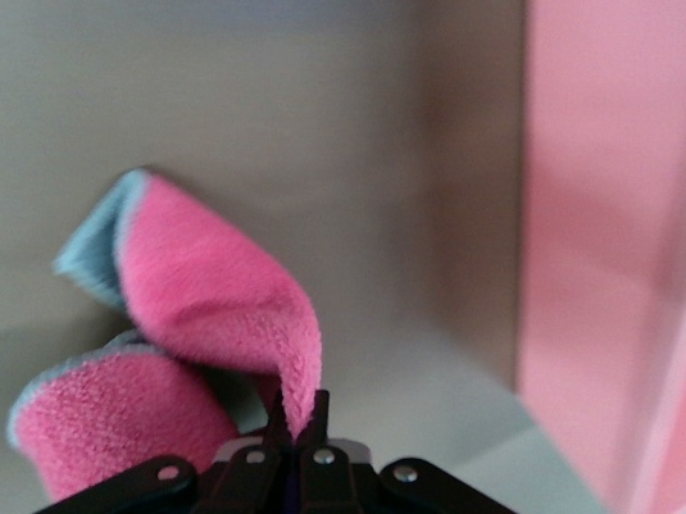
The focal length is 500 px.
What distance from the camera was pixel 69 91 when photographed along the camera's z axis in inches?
6.19

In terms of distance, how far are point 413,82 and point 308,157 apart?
54 millimetres

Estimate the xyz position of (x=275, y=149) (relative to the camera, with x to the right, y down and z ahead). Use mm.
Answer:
(-27, -43, 194)

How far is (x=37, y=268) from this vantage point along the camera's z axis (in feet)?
0.589

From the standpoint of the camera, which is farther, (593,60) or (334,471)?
(593,60)

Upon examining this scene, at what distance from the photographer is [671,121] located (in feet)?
0.520

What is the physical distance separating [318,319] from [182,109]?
0.119 metres

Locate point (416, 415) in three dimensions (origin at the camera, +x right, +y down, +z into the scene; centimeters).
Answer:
(4.6, 10.0, 31.5)

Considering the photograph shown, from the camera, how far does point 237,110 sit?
18.1 centimetres

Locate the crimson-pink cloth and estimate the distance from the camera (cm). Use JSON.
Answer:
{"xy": [208, 301], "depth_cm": 15.7}

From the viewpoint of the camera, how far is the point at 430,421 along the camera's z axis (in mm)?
324

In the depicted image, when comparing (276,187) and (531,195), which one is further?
(531,195)

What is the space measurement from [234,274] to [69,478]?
0.074 meters

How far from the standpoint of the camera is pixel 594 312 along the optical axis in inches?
9.07

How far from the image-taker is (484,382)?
327 mm

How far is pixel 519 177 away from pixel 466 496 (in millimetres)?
186

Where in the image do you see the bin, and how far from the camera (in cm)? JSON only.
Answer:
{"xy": [617, 186], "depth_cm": 19.1}

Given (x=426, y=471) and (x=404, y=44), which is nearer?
(x=426, y=471)

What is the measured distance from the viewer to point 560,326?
262mm
